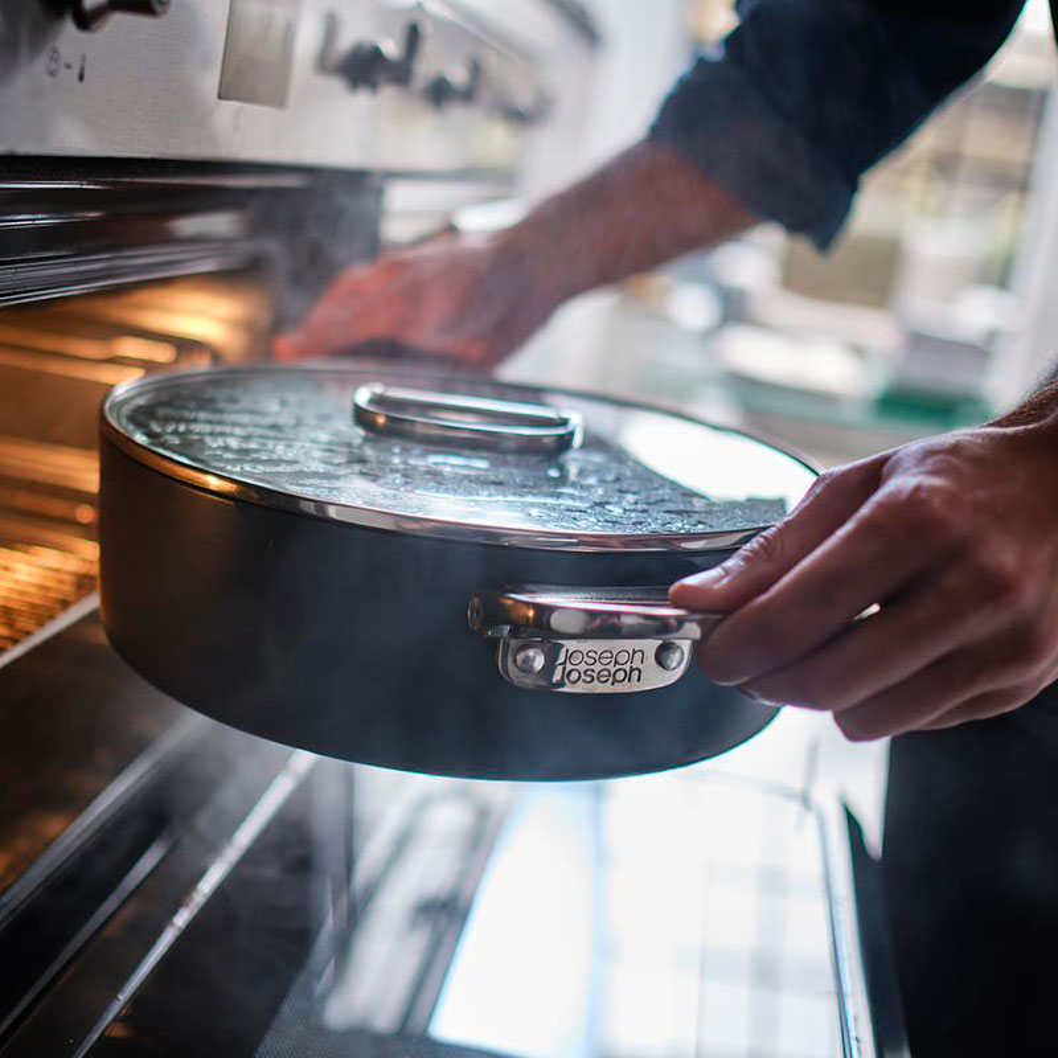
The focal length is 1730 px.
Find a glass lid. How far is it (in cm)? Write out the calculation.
Position in the image: (459, 456)
Endpoints: (105, 414), (803, 493)
Apparent span = √((803 − 105)² + (493 − 414)²) = 702 px
Real span ≈ 30.8 cm
Distance = focal length × real span ÷ apparent span = 1730 × 30.8 ÷ 702 = 75.9 cm
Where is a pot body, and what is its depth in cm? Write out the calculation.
Position in the image: (374, 638)
Endpoints: (105, 564), (755, 733)
Apparent span = √((755 − 105)² + (733 − 564)²) = 672 px
Real span ≈ 25.1 cm
Distance = focal length × real span ÷ apparent span = 1730 × 25.1 ÷ 672 = 64.6 cm
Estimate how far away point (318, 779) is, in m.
0.930
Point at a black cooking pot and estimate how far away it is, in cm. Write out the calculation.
Position in the image: (429, 564)
Endpoints: (101, 521), (714, 616)
Apparent span = √((714 − 101)² + (616 − 521)²) = 620 px
Real span ≈ 23.5 cm
Distance = focal length × real span ÷ apparent span = 1730 × 23.5 ÷ 620 = 65.6 cm
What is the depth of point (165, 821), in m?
0.853
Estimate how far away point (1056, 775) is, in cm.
94.1
